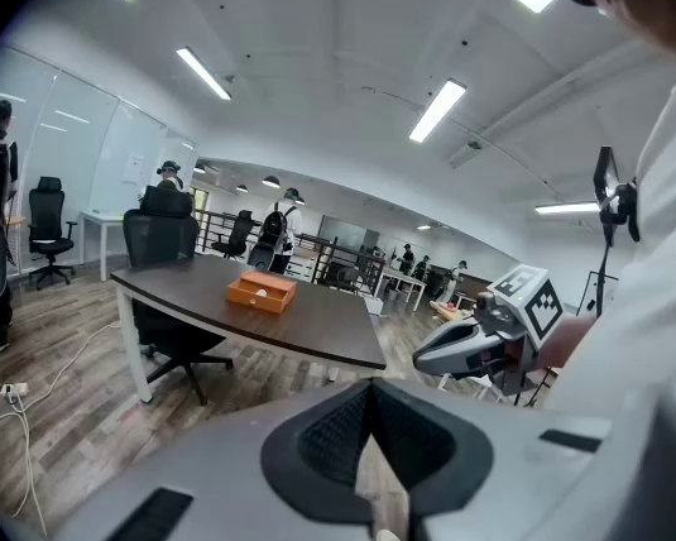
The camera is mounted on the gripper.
1. Camera-wise, the point at (341, 349) or the point at (382, 185), which is closer?
point at (341, 349)
2. The point at (430, 277) — depth? (in meters) No need to be exact.
4.8
3. Between the point at (499, 258) and the point at (188, 240), which is at greater depth?
point at (499, 258)
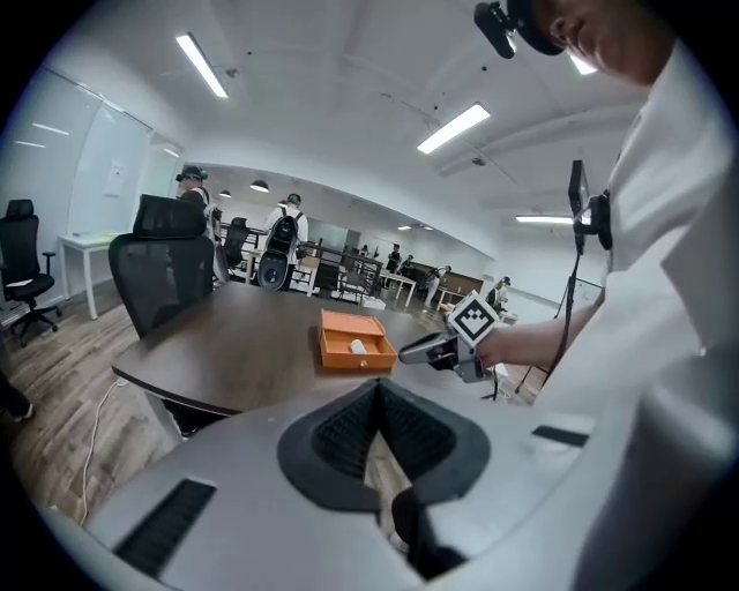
4. Camera-wise, the point at (328, 170) or the point at (411, 227), which is closer?
point at (328, 170)
5. The point at (433, 200) — depth? (in meters) No need to be exact.
3.7
6. Between the point at (249, 397) and the point at (428, 241), which is at greater depth?
point at (428, 241)
